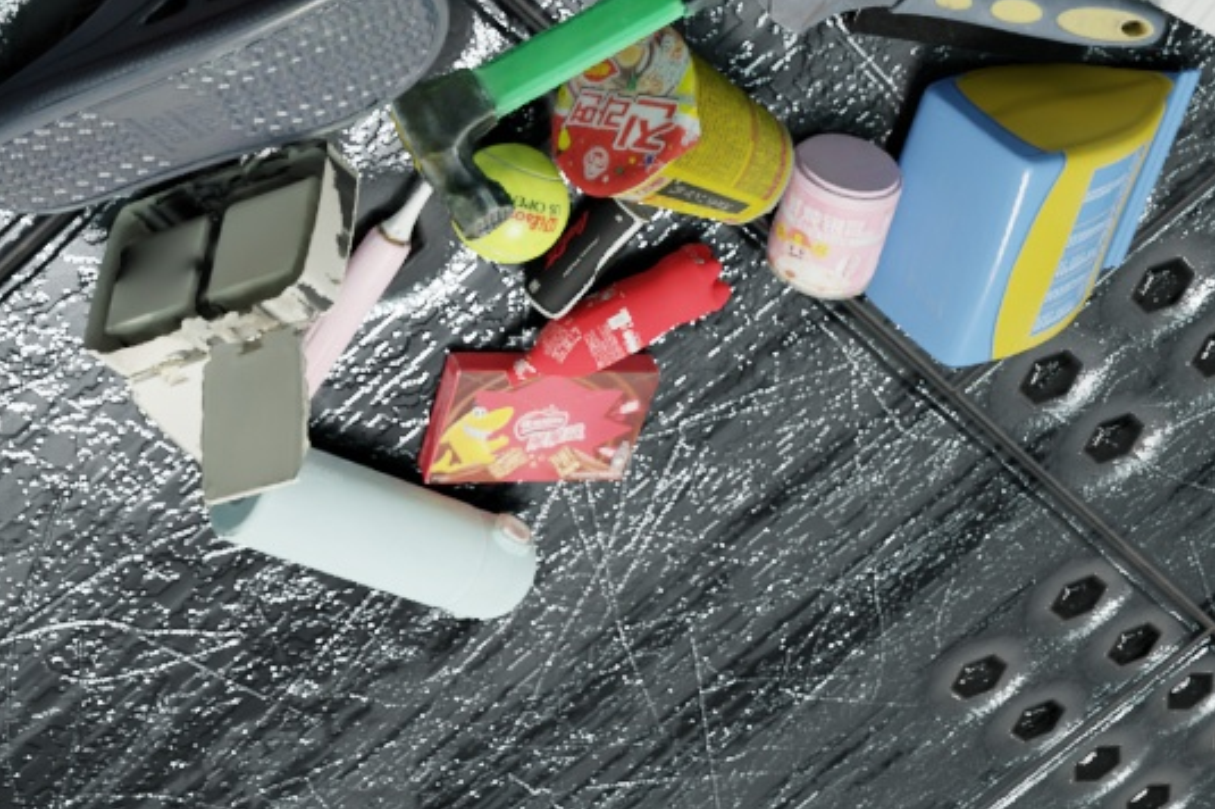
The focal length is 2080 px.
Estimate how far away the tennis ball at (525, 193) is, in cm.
114.1
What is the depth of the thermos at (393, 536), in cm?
125.0
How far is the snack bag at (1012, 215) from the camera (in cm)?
127.4
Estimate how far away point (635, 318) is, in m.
1.210
